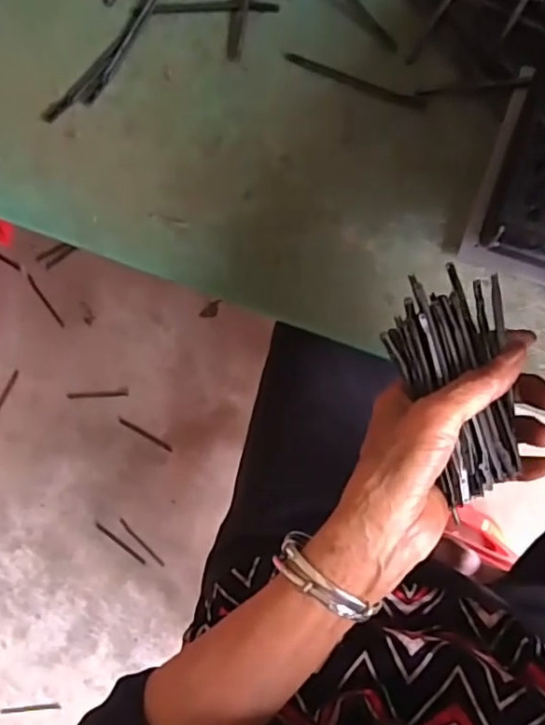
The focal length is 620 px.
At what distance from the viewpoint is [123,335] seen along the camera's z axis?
1.069 metres

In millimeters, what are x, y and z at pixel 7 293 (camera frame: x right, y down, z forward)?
(-445, -112, 1080)

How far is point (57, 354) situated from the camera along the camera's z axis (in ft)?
3.517

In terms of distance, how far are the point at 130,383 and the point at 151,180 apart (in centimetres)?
62.9

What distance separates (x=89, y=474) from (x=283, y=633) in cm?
80.0

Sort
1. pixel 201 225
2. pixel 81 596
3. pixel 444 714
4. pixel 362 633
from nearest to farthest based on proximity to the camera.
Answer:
pixel 444 714 < pixel 362 633 < pixel 201 225 < pixel 81 596

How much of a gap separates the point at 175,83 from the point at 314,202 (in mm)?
134

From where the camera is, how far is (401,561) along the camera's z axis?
1.007ft

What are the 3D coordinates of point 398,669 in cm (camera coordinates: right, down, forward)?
(7.8, 19.2, 36.7)

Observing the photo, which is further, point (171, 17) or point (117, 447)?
point (117, 447)

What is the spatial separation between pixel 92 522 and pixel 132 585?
12.9 centimetres

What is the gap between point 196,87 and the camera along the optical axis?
48.1 centimetres

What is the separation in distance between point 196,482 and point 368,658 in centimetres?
69.8

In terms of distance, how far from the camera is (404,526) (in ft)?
0.999

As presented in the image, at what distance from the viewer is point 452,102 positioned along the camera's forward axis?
1.512 ft

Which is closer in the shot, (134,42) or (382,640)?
(382,640)

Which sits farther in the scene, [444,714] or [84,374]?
[84,374]

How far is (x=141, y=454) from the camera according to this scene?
104.0 cm

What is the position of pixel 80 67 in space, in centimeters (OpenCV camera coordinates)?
(-13.8, -21.0, 48.1)

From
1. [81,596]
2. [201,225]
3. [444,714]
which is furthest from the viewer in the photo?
[81,596]

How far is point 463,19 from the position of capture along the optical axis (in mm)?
463

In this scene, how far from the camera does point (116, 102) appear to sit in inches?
18.87

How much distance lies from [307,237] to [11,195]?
8.53 inches
